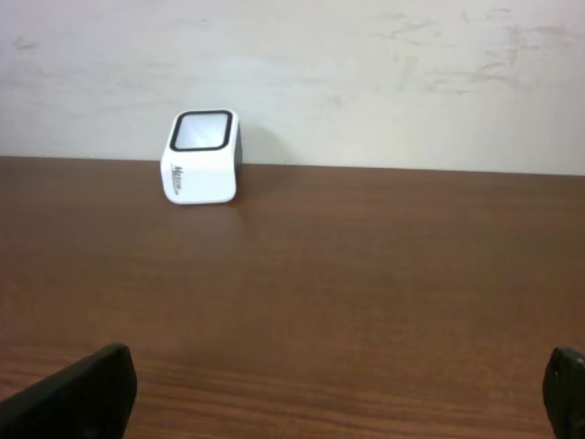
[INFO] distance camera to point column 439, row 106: 0.549 meters
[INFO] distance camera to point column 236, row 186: 0.582 meters
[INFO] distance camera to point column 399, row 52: 0.526 meters
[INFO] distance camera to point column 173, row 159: 0.522 meters
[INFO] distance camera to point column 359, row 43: 0.532 meters
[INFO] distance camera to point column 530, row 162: 0.560 meters
